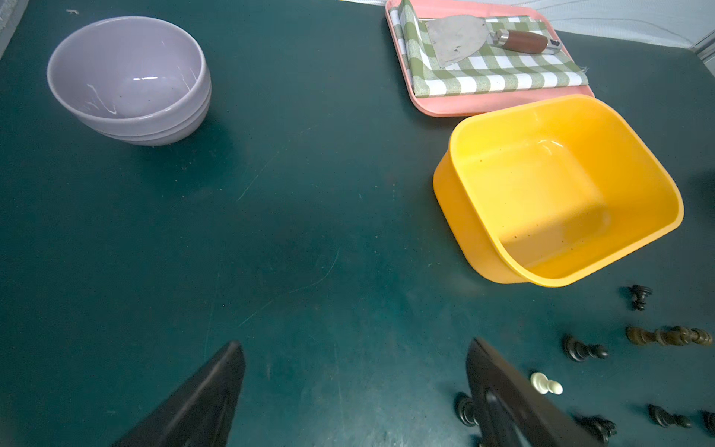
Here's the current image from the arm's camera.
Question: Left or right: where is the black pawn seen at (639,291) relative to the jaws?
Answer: It's right for the black pawn seen at (639,291).

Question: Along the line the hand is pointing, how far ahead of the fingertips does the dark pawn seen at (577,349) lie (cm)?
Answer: Close to 9.8 centimeters.

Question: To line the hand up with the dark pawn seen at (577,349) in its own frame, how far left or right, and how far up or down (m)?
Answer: To line the gripper up with the dark pawn seen at (577,349) in its own frame, it should move 0.214 meters to the right and 0.126 meters down.

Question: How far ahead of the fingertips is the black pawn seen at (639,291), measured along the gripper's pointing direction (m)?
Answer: Close to 0.147 meters.

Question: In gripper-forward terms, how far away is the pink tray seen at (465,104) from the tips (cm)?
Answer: Approx. 30.1 centimeters.

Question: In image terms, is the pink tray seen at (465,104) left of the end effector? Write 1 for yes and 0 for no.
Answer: 0

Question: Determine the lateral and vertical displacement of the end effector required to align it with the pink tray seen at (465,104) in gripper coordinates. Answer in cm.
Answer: Aligning the claw with the pink tray seen at (465,104) in the tool frame takes 15.0 centimeters to the right and 6.3 centimeters up.

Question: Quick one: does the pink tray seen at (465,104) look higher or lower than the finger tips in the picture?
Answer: The pink tray seen at (465,104) is higher in the picture.

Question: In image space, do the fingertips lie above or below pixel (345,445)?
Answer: In the frame, the fingertips are above pixel (345,445).

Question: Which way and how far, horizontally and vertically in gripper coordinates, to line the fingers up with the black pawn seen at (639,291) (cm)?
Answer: Move the gripper 31.2 centimeters to the right and 10.2 centimeters down.

